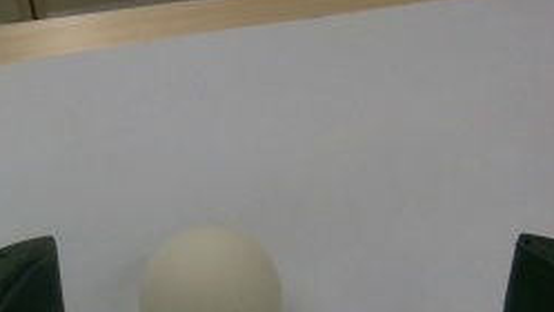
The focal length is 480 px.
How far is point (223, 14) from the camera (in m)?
0.36
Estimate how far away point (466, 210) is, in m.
0.20
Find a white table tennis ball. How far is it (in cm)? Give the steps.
Pixel: (210, 295)
Edge pixels: (141, 298), (281, 298)
Apparent size = 281 - 141 = 140 px
True size ≈ 3.7 cm
Distance from the camera = focal length * true size / apparent size = 480 * 3.7 / 140 = 12.7 cm
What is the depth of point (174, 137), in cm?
22.2
